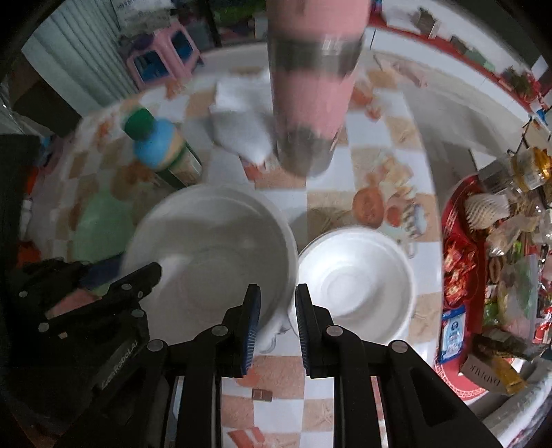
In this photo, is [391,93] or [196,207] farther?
[391,93]

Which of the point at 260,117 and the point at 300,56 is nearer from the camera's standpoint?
the point at 300,56

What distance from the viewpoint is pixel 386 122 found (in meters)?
0.253

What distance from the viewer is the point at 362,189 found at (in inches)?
9.48

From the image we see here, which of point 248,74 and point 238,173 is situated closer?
point 238,173

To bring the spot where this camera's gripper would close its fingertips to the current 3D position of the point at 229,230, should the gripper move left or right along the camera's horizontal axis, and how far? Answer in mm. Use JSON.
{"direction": "left", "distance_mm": 39}

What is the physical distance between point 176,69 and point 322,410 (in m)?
1.392

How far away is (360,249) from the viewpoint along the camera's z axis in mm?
200

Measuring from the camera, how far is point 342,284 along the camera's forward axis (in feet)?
0.722

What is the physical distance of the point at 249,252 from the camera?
164mm

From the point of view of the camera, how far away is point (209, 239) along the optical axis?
0.169m

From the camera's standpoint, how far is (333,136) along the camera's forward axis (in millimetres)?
173

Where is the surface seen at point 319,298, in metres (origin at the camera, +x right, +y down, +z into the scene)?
(0.045, 0.068, 0.220)

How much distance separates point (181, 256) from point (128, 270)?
4.8 cm

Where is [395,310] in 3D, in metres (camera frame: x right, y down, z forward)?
(0.120, 0.077, 0.183)

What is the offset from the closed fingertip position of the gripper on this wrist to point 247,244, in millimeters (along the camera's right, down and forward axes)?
(-24, -29, 34)

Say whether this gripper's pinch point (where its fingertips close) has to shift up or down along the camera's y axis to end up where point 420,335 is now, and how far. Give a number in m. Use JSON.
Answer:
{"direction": "down", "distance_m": 0.087}

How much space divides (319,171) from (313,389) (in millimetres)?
261

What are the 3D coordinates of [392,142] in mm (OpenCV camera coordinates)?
(160, -131, 246)

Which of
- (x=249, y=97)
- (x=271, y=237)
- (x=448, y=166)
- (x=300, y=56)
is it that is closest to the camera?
(x=300, y=56)

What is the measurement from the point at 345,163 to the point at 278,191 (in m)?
0.093

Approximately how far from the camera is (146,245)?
0.144 metres

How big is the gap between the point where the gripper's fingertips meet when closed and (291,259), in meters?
0.024

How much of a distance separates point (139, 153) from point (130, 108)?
0.271 meters

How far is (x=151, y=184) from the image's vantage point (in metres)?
0.261

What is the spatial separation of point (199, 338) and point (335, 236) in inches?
5.87

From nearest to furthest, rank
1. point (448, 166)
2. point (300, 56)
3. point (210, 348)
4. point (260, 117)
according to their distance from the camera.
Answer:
point (210, 348)
point (300, 56)
point (260, 117)
point (448, 166)
